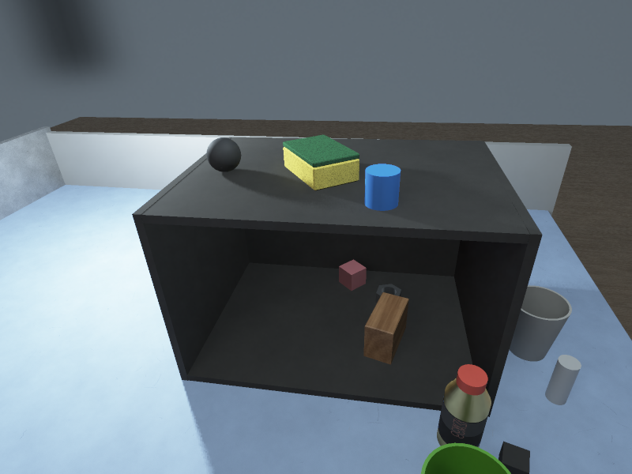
If you measured straight from the block at pixel (352, 275) to the cylinder at pixel (562, 379) with a ruler, what would you get? Report lengths in centimeters. A rough figure will do.
Answer: 34cm.
Tell me which of the spot at (381, 332) and the block at pixel (352, 275) sits nearer to the lens.
Answer: The spot at (381, 332).
Please tell me the depth of the cylinder at pixel (562, 379) as seen from the camera. Report lengths in centimeters. A rough figure will do.
Answer: 50cm.
Find the distance between the spot at (460, 381) and the spot at (446, 307). Report lengths in centimeters. A rough figure will do.
Answer: 26cm.
Which is at less depth: the spot at (446, 307) or the spot at (623, 237)?
Answer: The spot at (446, 307).
Tell me: the spot at (411, 311) or the spot at (460, 381), which is nearer the camera?
Answer: The spot at (460, 381).
Farther one, the spot at (246, 332) or the spot at (486, 251)?
Answer: The spot at (246, 332).
